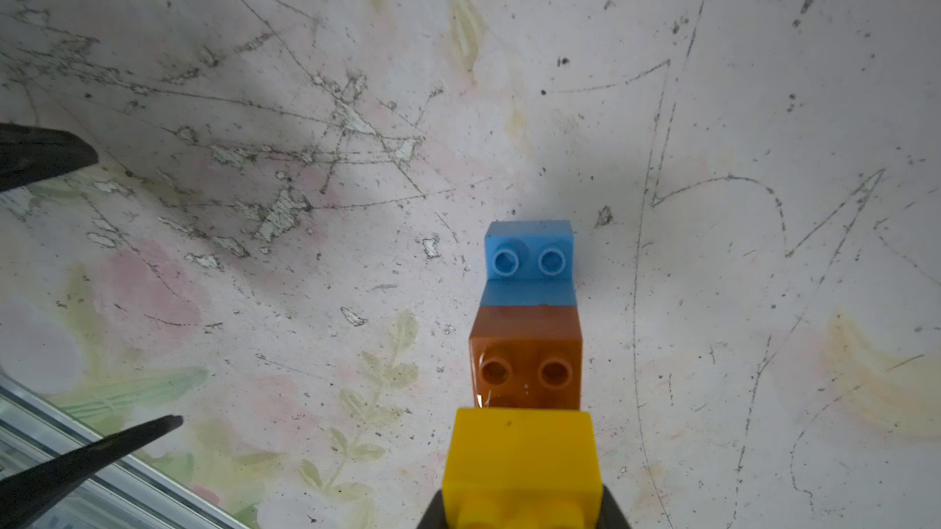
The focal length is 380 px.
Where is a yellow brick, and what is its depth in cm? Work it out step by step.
Location: (521, 471)
Opposite edges: (448, 524), (594, 524)
Apparent size = 594 - 448 = 146 px
True size ≈ 3.0 cm
Depth = focal length · true size / apparent size = 380 · 3.0 / 146 = 7.8 cm
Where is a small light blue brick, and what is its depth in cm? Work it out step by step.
Location: (529, 248)
Opposite edges: (486, 252), (573, 252)
Apparent size = 573 - 486 = 87 px
True size ≈ 3.0 cm
Depth = focal length · true size / apparent size = 380 · 3.0 / 87 = 13.1 cm
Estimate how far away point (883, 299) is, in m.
0.194
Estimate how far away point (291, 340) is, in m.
0.226
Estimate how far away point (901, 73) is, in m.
0.157
